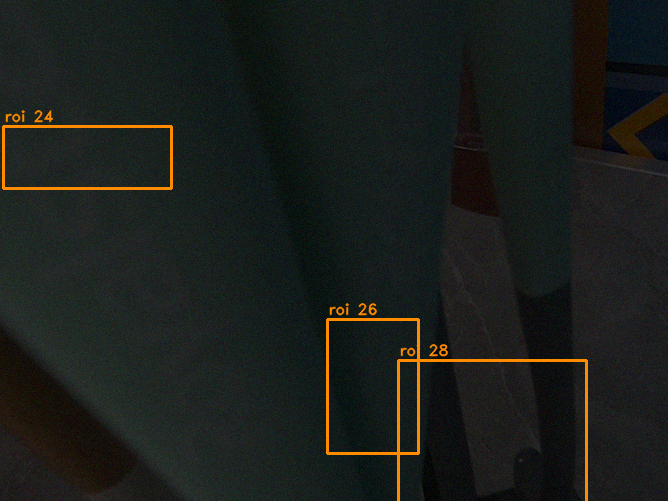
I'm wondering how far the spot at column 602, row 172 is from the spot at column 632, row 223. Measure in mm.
about 78 mm

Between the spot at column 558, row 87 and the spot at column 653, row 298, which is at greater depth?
the spot at column 653, row 298

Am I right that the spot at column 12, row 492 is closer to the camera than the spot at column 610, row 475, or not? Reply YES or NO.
NO

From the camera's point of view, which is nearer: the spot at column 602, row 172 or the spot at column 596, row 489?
the spot at column 596, row 489

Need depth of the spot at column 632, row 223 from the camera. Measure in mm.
about 486 mm

